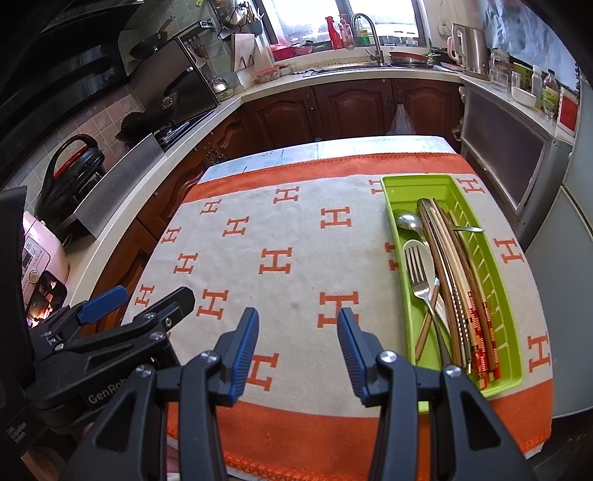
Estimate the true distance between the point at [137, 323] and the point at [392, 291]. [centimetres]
24.6 cm.
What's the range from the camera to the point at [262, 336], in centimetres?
25.2 cm.
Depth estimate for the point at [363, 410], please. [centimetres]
17.4 cm.
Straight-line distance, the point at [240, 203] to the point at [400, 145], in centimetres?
37.8 cm.
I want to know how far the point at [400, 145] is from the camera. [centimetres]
43.7 cm.
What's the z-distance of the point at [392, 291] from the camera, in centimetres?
24.4 cm.
